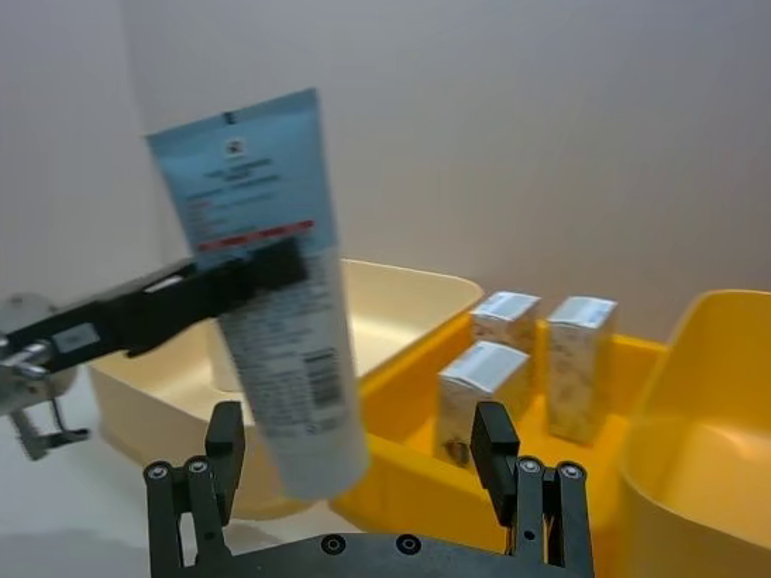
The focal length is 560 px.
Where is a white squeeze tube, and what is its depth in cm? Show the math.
Location: (243, 171)
Endpoints: (230, 111), (339, 491)
Span in the image = √((339 - 230)² + (491 - 111)²) = 395 px
Real span ≈ 17.3 cm
Depth = focal length · real span / span in the image = 560 · 17.3 / 395 = 24.5 cm
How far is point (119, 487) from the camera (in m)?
0.427
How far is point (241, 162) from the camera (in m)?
0.225
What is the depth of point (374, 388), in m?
0.401
